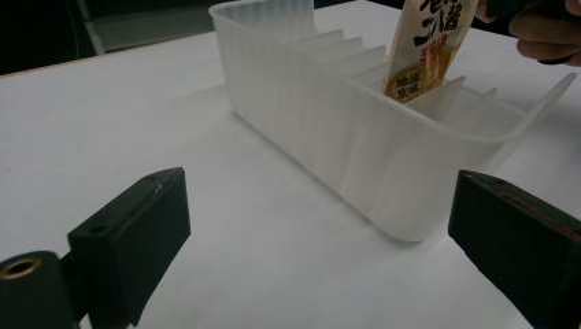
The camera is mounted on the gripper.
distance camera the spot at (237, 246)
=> approx. 18.7 centimetres
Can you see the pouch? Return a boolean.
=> true
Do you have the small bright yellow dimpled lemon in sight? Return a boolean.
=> false
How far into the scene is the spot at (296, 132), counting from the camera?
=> approx. 22.1 centimetres
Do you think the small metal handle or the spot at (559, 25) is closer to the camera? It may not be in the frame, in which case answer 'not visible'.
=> not visible
